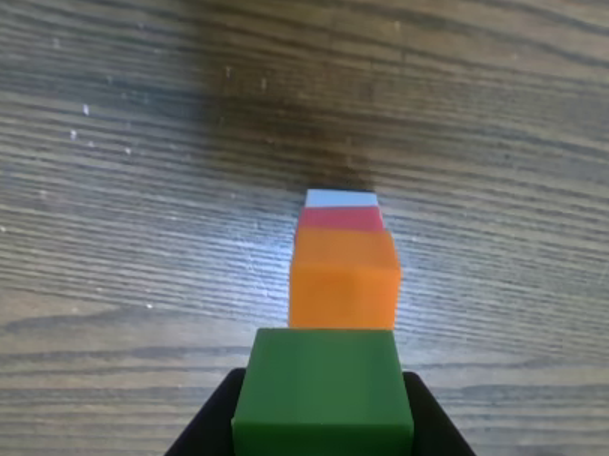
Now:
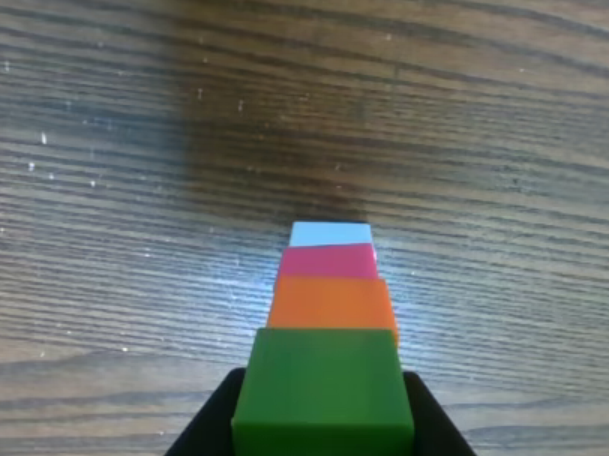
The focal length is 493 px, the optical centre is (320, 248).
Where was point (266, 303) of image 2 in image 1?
[280, 267]
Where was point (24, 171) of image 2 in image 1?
[67, 139]
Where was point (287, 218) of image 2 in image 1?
[301, 186]
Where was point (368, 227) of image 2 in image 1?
[374, 196]
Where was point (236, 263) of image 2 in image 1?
[254, 227]
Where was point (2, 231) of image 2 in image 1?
[43, 193]
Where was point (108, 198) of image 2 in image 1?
[141, 165]
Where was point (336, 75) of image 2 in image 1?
[350, 58]
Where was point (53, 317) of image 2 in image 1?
[85, 274]
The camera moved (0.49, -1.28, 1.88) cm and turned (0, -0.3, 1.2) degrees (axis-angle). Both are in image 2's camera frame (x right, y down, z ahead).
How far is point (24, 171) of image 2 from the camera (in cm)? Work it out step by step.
Same point in image 1: (67, 139)
Lens distortion: small
Without the rotation = (67, 139) rotated by (0, 0.3, -1.2) degrees = (68, 145)
Parallax in x = 68 - 24 = 44 px
Pixels from centre = 68 - 320 = -252 px
Depth = (focal length · move right - pixels from centre · move ahead) / parallax = (493 · 0.49 - (-252) · 1.88) / 44 = (241.57 - (-473.76)) / 44 = 715.33 / 44 = 16.3 cm
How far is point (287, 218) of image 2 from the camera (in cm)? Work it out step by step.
Same point in image 1: (301, 186)
Lens distortion: small
Without the rotation = (301, 186) rotated by (0, 0.3, -1.2) degrees = (302, 186)
Parallax in y = 186 - 218 = -32 px
Pixels from centre = 186 - 248 = -62 px
Depth = (focal length · move down - pixels from centre · move ahead) / parallax = (493 · (-1.28) - (-62) · 1.88) / (-32) = (-631.04 - (-116.56)) / (-32) = -514.48 / (-32) = 16.1 cm
